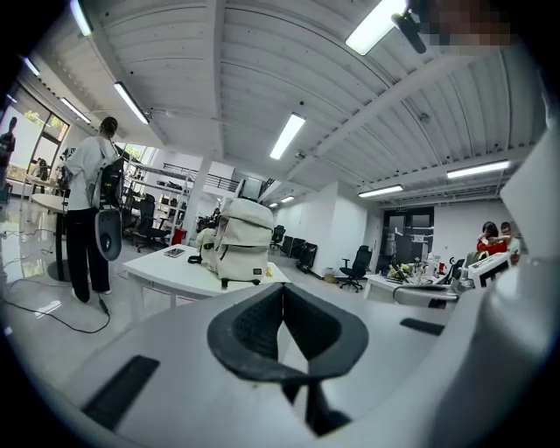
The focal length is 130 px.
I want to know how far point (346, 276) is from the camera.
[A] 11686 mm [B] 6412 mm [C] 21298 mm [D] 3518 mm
D
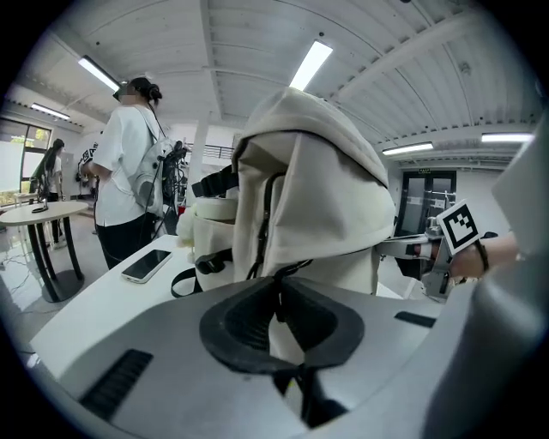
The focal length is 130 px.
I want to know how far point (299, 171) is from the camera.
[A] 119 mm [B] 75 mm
A
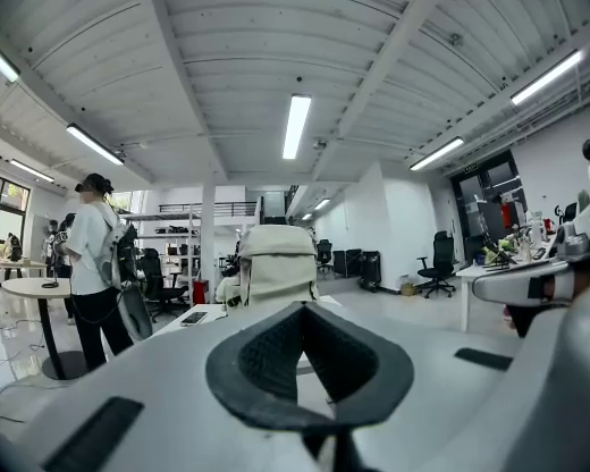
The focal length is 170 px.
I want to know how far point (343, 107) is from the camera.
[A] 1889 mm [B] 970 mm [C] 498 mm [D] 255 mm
A
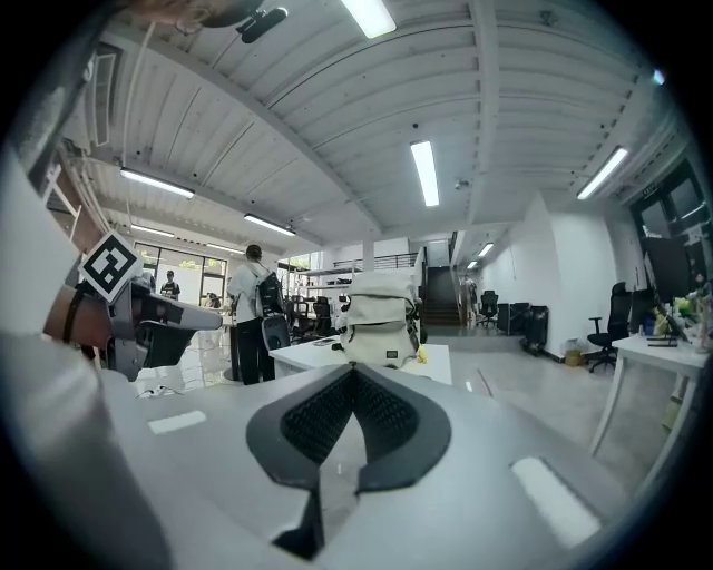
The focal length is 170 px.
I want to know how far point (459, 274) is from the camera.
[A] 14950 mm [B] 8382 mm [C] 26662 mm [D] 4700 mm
D
